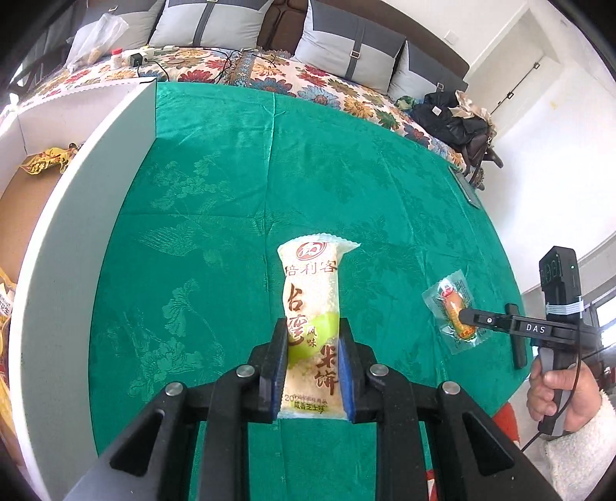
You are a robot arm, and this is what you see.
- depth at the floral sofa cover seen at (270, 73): 64.3 centimeters
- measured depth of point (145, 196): 21.8 centimeters
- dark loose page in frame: no
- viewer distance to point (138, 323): 16.5 centimeters
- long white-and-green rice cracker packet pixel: (311, 293)
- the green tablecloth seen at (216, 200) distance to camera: 25.3 centimeters
